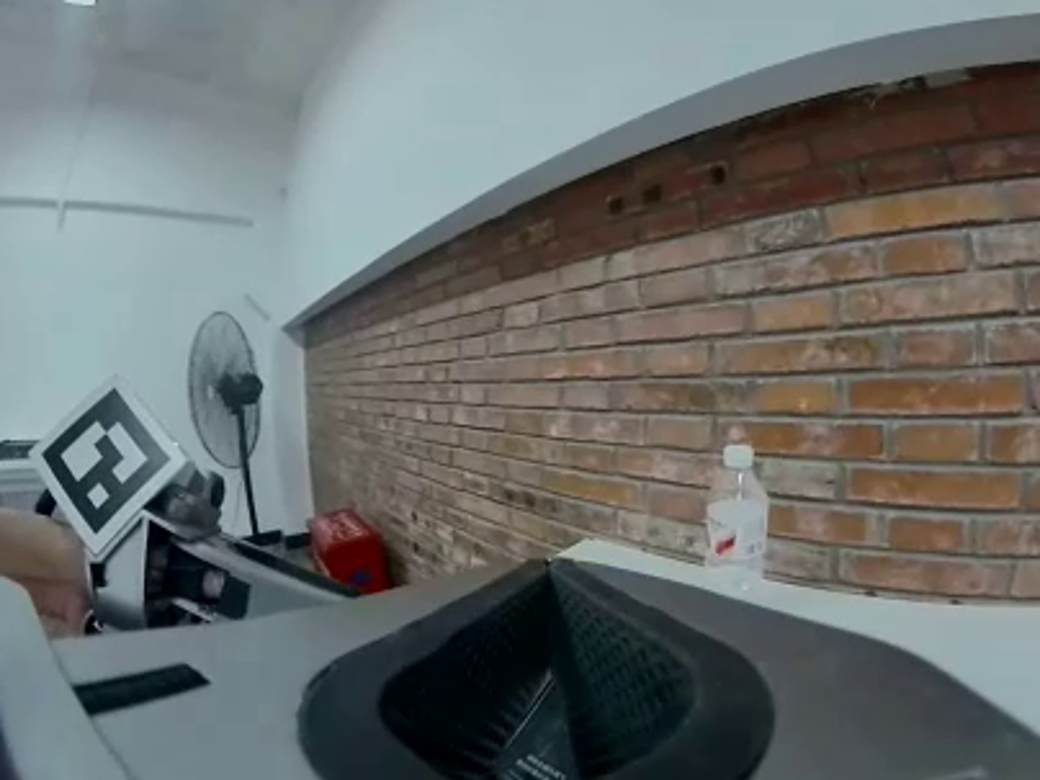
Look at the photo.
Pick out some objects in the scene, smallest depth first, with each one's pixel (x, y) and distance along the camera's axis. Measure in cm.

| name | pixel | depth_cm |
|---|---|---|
| clear plastic bottle | [737, 510] | 39.1 |
| red box | [348, 549] | 117.8 |
| standing electric fan | [225, 384] | 168.1 |

